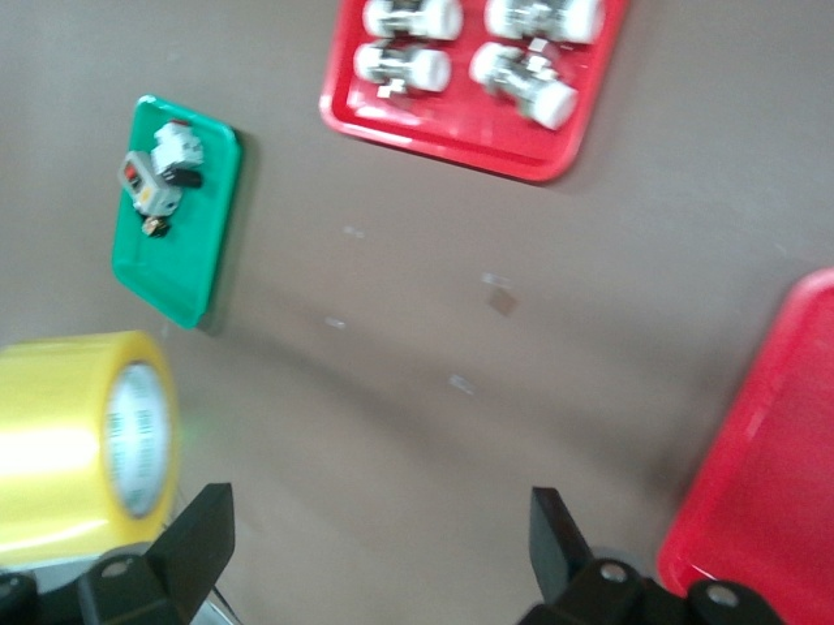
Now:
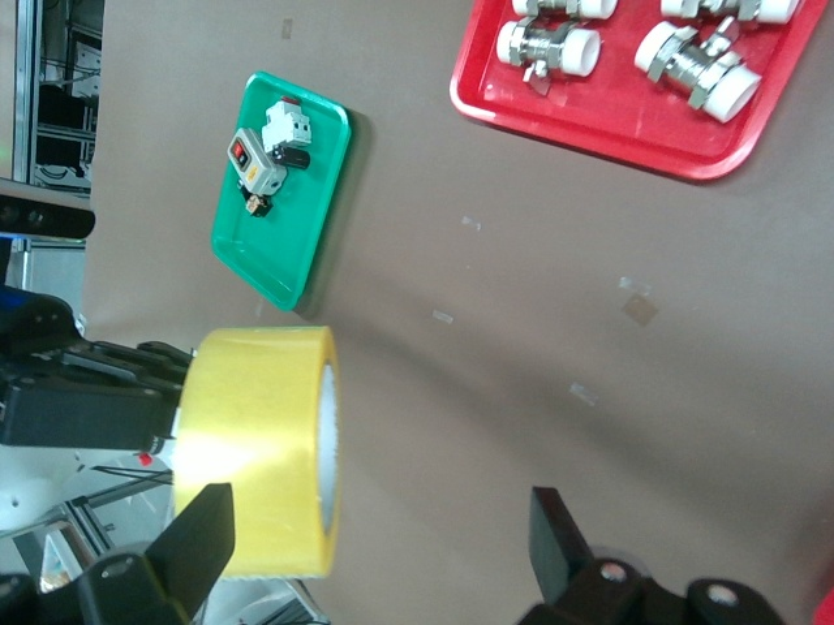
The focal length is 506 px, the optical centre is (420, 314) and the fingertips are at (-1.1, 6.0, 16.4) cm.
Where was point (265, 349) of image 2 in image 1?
[59, 351]
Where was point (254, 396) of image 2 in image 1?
[39, 394]
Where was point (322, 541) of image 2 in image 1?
[122, 519]
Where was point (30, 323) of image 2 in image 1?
out of view
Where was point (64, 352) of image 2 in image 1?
out of view
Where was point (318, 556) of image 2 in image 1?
[113, 532]
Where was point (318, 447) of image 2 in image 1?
[108, 435]
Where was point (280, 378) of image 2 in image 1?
[66, 375]
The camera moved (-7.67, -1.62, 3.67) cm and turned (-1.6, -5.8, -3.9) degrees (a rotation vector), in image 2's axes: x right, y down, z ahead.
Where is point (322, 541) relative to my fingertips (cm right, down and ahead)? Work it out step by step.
In image 1: (122, 519)
Lens distortion: small
With the camera's turn undone = (122, 519) rotated by (1.6, 5.8, 3.9) degrees = (178, 475)
Shift in x = 178 - 322 = -144 px
Pixels from centre = 178 - 420 = -242 px
Depth = (focal length × move right - pixels from centre × move ahead) / shift = (506 × (-7.67) - (-242) × 3.67) / (-144) = (-3881.02 - (-888.14)) / (-144) = -2992.88 / (-144) = 20.8 cm
Right of the camera = (x - centre x) × depth / focal length = (322 - 420) × 20.8 / 506 = -4.0 cm
Down from the camera = (y - centre y) × depth / focal length = (541 - 314) × 20.8 / 506 = 9.3 cm
Offset = (right, down, depth) - fingertips = (-4.0, 9.3, 20.8) - (-1.1, 6.0, 16.4) = (-2.9, 3.3, 4.4) cm
Between the fingers? no
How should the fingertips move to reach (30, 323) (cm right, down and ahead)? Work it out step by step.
In image 1: out of view, so can't triangulate
Depth by eye ≈ 27.1 cm
Right of the camera ≈ -21.2 cm
Down from the camera ≈ 0.5 cm
Offset = (right, down, depth) - fingertips = (-21.2, 0.5, 27.1) - (-1.1, 6.0, 16.4) = (-20.1, -5.5, 10.7) cm
Between the fingers? no
